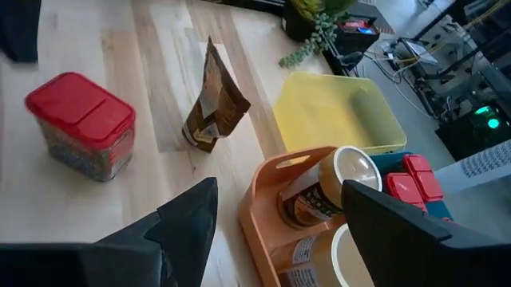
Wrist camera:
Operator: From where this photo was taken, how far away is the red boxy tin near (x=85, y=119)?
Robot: Approx. 196 mm.
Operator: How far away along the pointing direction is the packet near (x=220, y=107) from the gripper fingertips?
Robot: Approx. 160 mm.
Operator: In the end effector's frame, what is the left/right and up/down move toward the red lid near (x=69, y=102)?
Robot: Left by 156 mm; up by 17 mm.
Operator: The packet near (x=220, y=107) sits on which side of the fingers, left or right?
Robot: Left.
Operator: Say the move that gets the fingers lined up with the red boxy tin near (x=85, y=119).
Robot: Left by 143 mm; up by 5 mm.
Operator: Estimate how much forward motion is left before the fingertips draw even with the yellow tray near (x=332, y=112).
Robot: Approx. 360 mm.
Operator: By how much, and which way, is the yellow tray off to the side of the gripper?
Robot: Right by 121 mm.
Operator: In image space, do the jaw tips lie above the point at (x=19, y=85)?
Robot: No.
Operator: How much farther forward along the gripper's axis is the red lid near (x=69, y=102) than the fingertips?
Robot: Approx. 99 mm.
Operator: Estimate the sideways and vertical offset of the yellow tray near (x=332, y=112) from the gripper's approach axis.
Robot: Right by 121 mm; down by 53 mm.
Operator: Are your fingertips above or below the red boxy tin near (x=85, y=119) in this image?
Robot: Below.
